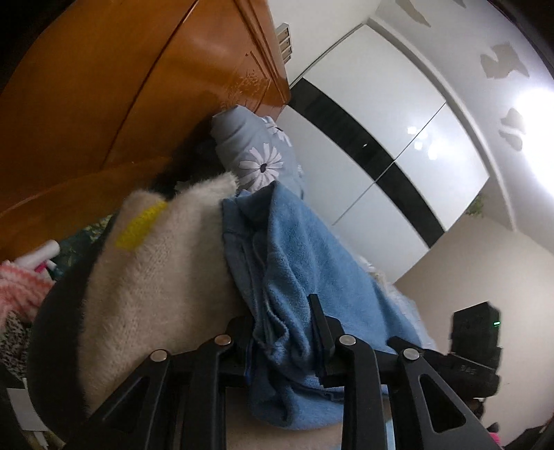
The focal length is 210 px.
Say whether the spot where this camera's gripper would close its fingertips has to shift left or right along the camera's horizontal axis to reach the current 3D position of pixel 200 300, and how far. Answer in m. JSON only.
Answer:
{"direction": "left", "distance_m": 0.041}

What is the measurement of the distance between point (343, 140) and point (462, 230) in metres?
2.88

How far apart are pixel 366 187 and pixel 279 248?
186.2 centimetres

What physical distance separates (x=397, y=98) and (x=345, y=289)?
2.02 meters

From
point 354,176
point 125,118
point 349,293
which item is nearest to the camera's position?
point 349,293

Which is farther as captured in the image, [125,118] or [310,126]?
[310,126]

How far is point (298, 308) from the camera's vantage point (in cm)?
9.2

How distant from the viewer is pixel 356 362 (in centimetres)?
6.6

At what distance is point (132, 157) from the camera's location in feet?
1.03

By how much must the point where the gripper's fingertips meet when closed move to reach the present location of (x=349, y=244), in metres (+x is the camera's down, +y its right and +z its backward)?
(-0.025, 0.662, -1.835)

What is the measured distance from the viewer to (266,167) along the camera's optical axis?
513 millimetres

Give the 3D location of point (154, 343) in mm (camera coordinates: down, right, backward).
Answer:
(48, -61, -81)

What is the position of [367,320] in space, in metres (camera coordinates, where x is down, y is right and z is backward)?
(0.062, 0.070, -0.154)

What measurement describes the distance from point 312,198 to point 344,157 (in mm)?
458

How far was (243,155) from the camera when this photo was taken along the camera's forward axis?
0.45m

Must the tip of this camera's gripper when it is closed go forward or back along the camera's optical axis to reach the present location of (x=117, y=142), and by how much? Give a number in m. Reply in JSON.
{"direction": "forward", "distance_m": 0.108}

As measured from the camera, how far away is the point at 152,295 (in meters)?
0.09

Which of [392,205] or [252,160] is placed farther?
[392,205]

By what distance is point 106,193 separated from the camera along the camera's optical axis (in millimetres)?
309

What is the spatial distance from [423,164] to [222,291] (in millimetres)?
2134

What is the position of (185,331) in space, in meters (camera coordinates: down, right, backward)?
(0.044, -0.048, -0.093)

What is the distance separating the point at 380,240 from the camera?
192.9 cm

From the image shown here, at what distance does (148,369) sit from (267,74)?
86.1 cm

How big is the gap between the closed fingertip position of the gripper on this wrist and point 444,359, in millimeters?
183

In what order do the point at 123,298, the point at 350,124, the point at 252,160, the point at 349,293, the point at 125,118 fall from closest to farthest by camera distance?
1. the point at 123,298
2. the point at 349,293
3. the point at 125,118
4. the point at 252,160
5. the point at 350,124

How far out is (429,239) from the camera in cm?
187.6

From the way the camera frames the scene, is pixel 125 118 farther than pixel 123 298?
Yes
